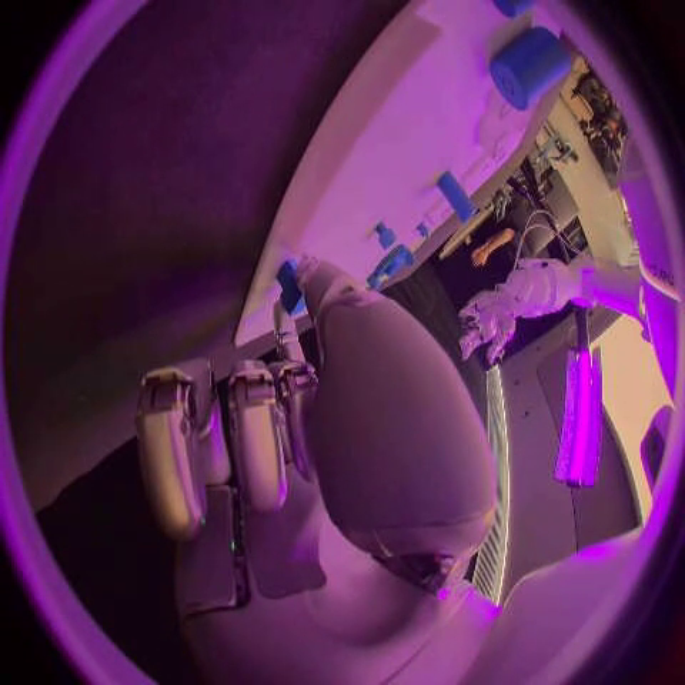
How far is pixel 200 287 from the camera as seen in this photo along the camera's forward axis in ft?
0.302

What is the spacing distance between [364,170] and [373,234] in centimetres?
7.0

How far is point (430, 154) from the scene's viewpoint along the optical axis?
0.295 feet

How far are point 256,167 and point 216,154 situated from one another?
0.019 m

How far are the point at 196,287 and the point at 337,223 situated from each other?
0.281 ft

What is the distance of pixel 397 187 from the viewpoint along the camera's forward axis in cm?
10.5

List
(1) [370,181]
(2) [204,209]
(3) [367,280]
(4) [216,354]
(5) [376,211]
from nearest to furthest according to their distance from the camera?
1. (2) [204,209]
2. (1) [370,181]
3. (5) [376,211]
4. (4) [216,354]
5. (3) [367,280]

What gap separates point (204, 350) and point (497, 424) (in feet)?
7.776

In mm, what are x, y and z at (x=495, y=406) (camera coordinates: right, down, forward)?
(1820, 587, 1717)

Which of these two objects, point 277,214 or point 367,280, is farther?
point 367,280

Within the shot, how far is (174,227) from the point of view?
5.7 centimetres

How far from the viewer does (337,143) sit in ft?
0.206

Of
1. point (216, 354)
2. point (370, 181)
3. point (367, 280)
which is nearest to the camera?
point (370, 181)

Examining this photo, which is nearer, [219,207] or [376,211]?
[219,207]

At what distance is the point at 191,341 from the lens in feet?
0.399

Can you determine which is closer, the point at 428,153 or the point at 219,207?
the point at 219,207

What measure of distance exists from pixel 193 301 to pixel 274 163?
7.8 cm

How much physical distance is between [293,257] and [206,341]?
92 mm

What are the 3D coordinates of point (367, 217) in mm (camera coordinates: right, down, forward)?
(20, -66, 116)

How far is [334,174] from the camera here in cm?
7.0

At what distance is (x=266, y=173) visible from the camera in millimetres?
69

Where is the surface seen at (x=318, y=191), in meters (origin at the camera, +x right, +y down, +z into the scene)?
(-0.008, -0.054, 0.077)

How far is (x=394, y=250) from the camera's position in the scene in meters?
0.265
